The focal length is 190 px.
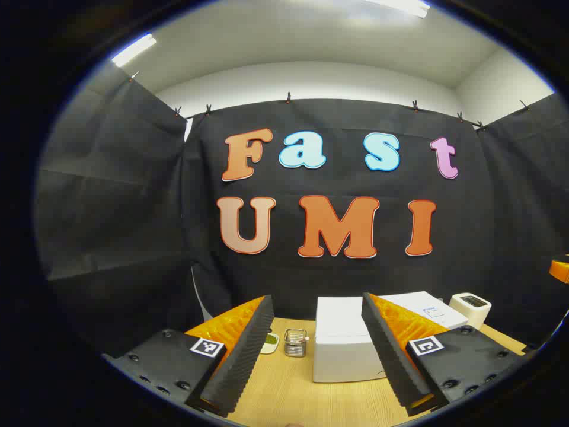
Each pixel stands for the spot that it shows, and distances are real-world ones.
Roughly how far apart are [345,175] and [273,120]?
0.564 metres

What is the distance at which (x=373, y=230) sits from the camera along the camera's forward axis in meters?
0.790

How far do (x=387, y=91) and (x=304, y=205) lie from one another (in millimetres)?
1057

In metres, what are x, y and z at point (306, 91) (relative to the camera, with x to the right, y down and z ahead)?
(0.105, -0.887, 0.979)

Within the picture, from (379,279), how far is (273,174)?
78.4cm

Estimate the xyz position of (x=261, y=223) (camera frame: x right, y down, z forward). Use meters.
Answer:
(-0.112, 0.053, 0.914)

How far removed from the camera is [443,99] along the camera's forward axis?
31.66 inches

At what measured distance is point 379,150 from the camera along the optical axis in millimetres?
816

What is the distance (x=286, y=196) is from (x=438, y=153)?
2.948 ft

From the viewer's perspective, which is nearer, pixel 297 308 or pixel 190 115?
pixel 297 308

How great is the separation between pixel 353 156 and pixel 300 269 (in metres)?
0.672

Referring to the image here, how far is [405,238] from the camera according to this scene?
764mm

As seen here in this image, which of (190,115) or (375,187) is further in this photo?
(190,115)

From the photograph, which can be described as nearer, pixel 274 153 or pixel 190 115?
pixel 274 153

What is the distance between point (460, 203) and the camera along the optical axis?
0.706m

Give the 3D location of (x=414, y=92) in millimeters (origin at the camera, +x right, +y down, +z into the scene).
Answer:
(860, -1000, 843)

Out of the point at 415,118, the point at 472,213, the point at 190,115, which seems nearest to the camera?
the point at 472,213

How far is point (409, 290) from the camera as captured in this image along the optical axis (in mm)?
732

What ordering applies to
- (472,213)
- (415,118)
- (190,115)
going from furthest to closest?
(190,115)
(415,118)
(472,213)

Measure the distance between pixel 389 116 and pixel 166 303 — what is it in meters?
1.677

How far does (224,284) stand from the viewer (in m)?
1.065

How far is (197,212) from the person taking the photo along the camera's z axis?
1057mm

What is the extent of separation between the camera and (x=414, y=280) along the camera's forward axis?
0.733 m
